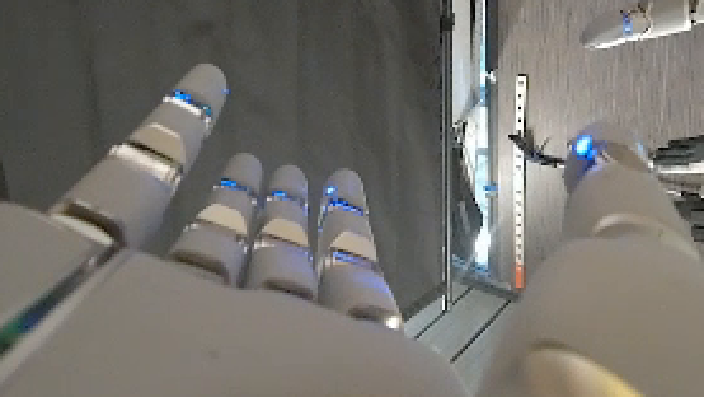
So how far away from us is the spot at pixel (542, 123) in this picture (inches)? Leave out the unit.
74.9
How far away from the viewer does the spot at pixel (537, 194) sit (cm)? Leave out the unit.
203.7
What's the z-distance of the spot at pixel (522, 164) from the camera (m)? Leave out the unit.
2.011
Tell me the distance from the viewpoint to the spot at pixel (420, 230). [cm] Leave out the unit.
112.1
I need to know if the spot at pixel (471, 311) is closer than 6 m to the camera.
Yes
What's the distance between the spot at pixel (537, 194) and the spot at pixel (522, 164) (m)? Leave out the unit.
0.123
